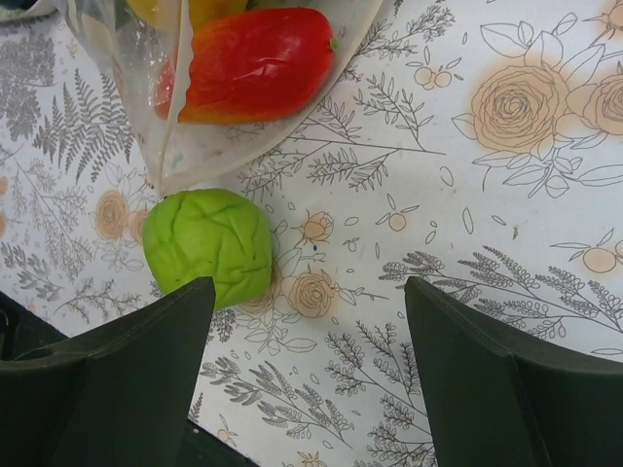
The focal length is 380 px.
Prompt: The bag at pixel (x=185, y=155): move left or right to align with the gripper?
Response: Right.

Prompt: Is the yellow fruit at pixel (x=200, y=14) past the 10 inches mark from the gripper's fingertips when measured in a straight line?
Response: No.

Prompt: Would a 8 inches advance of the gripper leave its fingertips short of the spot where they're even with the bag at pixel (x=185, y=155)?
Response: No.

